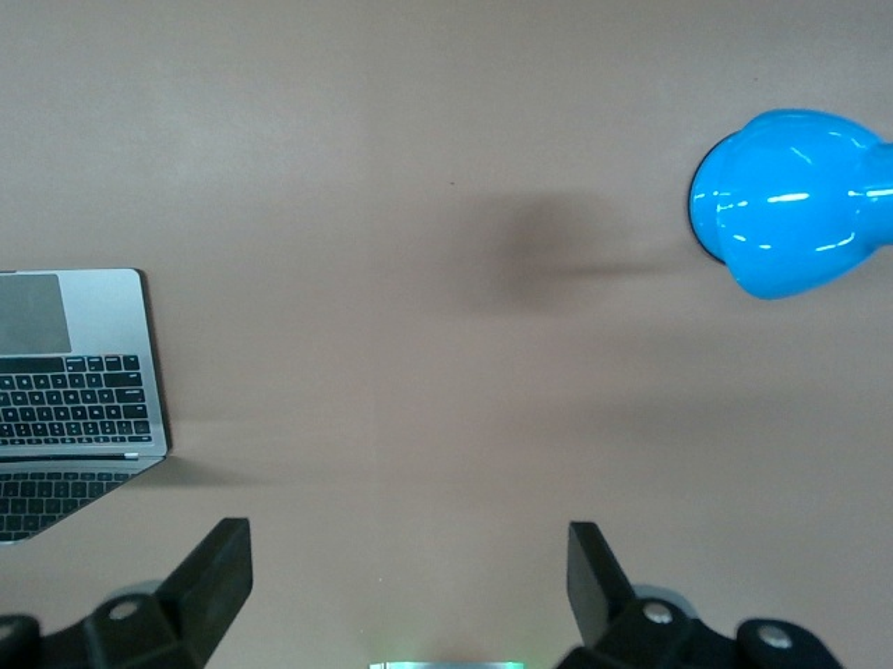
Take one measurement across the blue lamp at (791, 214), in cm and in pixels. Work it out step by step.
Physical size ≈ 11.3 cm
Edges: (791, 110), (791, 294)
Size in the image = 294 - 110 = 184 px
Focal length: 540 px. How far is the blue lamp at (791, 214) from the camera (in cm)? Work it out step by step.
Depth = focal length · physical size / size in the image = 540 · 11.3 / 184 = 33.2 cm
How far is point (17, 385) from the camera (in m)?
0.580
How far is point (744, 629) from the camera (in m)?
0.101
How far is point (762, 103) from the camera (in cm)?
52.6
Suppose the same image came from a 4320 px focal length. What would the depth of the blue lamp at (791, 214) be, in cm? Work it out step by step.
Depth = focal length · physical size / size in the image = 4320 · 11.3 / 184 = 265.3 cm
